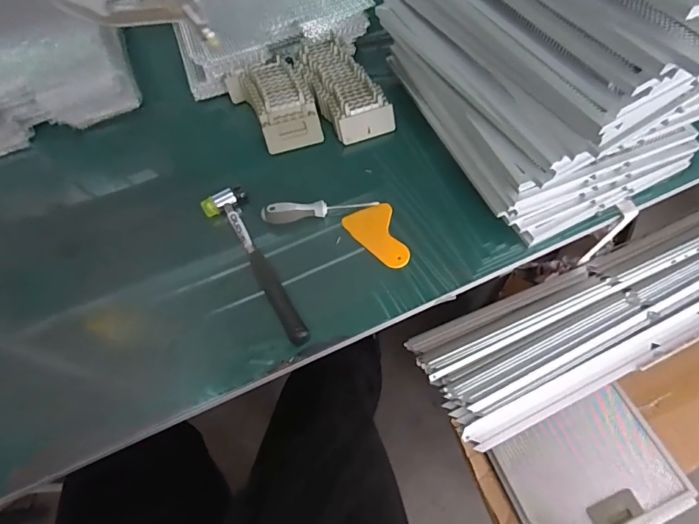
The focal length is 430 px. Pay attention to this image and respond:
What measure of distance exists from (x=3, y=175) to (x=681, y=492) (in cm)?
121.3

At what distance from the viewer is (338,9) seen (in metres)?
0.681

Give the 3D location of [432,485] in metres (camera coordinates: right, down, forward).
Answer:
(0.217, 0.580, 1.099)

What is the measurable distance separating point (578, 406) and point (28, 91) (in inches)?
39.77

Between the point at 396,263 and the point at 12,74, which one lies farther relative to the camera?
the point at 12,74

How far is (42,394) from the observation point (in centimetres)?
88.2

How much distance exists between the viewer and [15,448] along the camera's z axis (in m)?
0.830

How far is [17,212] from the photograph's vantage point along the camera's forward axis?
751mm

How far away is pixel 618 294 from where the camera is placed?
665 millimetres

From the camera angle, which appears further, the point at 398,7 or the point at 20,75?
the point at 20,75

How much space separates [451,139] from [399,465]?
2.857 ft

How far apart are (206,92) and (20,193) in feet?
1.152

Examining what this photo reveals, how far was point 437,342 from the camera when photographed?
2.221 ft

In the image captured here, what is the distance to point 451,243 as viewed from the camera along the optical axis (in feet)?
2.328

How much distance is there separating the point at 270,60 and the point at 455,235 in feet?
1.327

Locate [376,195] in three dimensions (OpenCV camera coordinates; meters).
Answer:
(0.054, -0.130, 0.829)

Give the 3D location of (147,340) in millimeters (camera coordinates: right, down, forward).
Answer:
(-491, 192, 1063)

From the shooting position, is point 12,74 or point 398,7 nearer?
point 398,7

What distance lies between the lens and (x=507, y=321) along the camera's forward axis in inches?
26.70

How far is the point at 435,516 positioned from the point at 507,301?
70.7cm

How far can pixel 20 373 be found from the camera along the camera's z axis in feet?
2.814

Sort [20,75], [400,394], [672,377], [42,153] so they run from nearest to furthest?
[20,75] → [42,153] → [672,377] → [400,394]

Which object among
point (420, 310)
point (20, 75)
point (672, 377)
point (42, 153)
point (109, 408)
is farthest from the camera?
point (109, 408)
